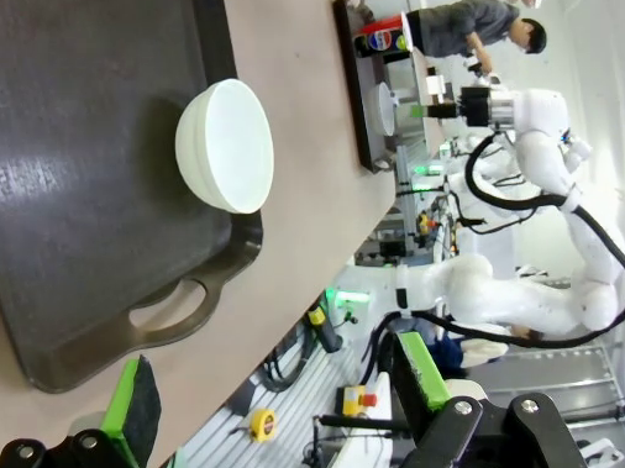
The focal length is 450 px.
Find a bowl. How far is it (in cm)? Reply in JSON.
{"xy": [222, 138], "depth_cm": 34.6}
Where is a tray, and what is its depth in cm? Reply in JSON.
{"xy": [79, 59], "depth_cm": 28.7}
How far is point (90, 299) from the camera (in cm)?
28.1
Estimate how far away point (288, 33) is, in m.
0.630
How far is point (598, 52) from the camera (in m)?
3.329
